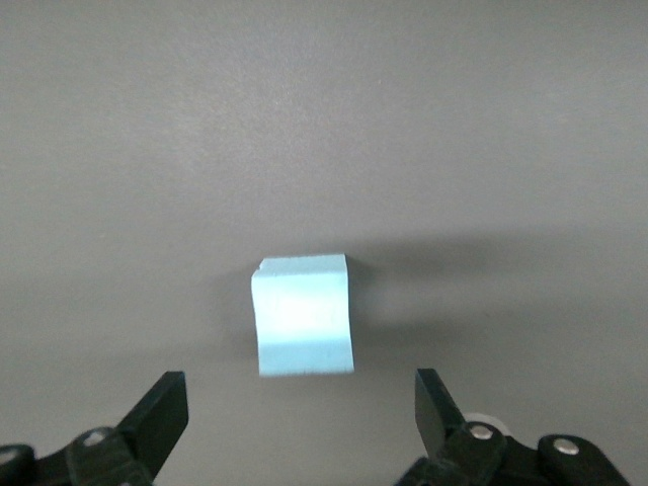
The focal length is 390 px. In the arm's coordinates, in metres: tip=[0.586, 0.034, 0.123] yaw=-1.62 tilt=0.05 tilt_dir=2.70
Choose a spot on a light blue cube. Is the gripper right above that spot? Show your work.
Light blue cube: pixel (300, 293)
Where the gripper would land: (311, 337)
Offset right in the picture ≈ -0.006 m
Offset up in the picture ≈ 0.027 m
Picture right, in the arm's axes = (cos(yaw), sin(yaw)) = (cos(-1.62), sin(-1.62)) = (-0.049, -0.999)
Picture up, in the arm's axes = (-sin(yaw), cos(yaw)) = (0.999, -0.049)
Move = offset right * picture right + offset up * picture up = -0.006 * (-0.049, -0.999) + 0.027 * (0.999, -0.049) = (0.027, 0.005) m
New position = tip + move = (0.586, 0.034) + (0.027, 0.005) = (0.613, 0.039) m
Length of the move = sqrt(0.027^2 + 0.005^2) = 0.027 m
Lined up (within 0.02 m)? 0.027 >= 0.02, so no
